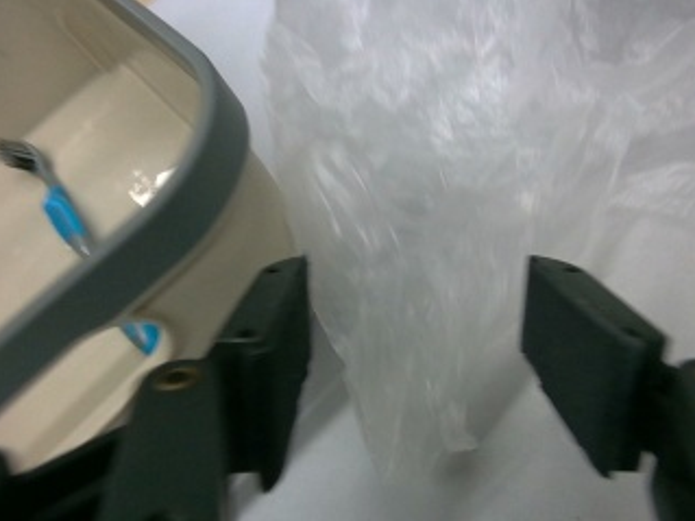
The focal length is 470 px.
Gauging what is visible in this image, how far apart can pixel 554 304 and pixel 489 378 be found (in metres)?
0.067

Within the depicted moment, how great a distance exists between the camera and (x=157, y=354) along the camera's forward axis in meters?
0.128

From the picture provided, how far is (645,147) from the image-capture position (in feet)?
0.528

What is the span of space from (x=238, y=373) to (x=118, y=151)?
233mm

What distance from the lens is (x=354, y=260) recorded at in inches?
7.21

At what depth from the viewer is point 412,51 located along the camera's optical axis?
0.221 m

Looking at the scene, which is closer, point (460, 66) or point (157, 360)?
point (157, 360)

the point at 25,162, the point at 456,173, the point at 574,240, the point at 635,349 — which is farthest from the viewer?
the point at 25,162

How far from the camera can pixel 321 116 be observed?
224 millimetres

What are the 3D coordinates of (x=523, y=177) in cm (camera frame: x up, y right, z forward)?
(3.1, 6.6, 17.3)

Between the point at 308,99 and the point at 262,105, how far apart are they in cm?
2.7

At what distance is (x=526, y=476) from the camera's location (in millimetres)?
131

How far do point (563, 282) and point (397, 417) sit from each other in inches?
3.28

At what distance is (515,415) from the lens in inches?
5.47

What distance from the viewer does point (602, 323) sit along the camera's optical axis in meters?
0.072

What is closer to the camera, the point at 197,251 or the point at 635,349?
the point at 635,349

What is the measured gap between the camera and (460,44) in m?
0.213

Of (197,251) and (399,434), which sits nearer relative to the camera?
(197,251)

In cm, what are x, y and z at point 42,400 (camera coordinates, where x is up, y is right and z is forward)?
(-5.8, -12.7, 20.4)

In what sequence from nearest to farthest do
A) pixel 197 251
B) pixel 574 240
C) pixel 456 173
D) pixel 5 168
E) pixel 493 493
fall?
1. pixel 197 251
2. pixel 493 493
3. pixel 574 240
4. pixel 456 173
5. pixel 5 168

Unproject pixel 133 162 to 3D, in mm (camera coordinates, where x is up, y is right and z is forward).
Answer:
(52, -112, 255)

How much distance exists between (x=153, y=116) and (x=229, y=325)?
0.749 feet

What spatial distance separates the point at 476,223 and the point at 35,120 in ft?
0.931
